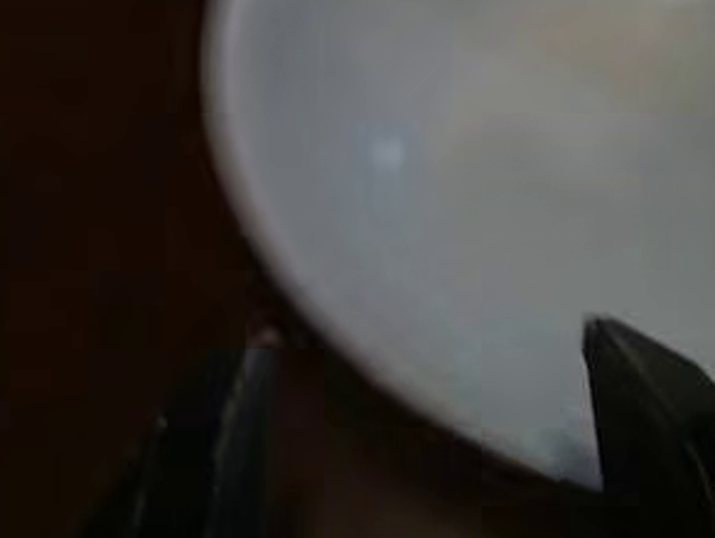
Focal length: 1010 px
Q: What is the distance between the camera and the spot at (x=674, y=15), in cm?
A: approximately 19.4 centimetres
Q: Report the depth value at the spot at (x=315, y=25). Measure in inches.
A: approximately 6.9 inches
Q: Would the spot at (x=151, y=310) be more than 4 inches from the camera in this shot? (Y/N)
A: Y
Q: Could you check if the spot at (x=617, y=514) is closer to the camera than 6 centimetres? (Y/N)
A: N
